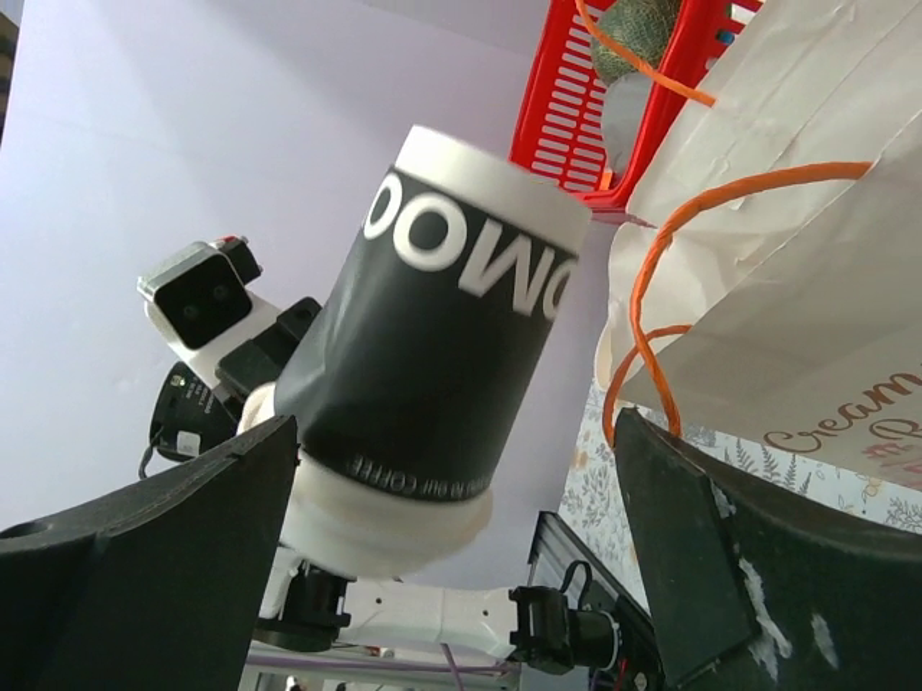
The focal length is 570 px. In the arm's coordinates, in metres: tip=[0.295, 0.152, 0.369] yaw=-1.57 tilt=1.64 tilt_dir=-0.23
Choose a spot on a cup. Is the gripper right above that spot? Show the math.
Cup: pixel (432, 359)
Going straight down, the gripper lands at: (456, 424)
Gap right in the image ≈ 0.013 m (as if seen from straight overhead; perspective puts the point's pixel left of the landing spot)
Gap up in the image ≈ 0.007 m
Image right, in the arm's axes = (cos(yaw), sin(yaw)) = (cos(-1.57), sin(-1.57)) = (0.001, -1.000)
Image up, in the arm's axes = (-sin(yaw), cos(yaw)) = (1.000, 0.001)
Move = gap right × image right + gap up × image up = 0.013 × (0.001, -1.000) + 0.007 × (1.000, 0.001) = (0.007, -0.013) m
Goal = tip + move = (0.295, 0.152) + (0.007, -0.013) = (0.302, 0.139) m
Length of the move = √(0.007² + (-0.013)²) = 0.015 m
Lined up (within 0.02 m)? 0.015 < 0.02, so yes
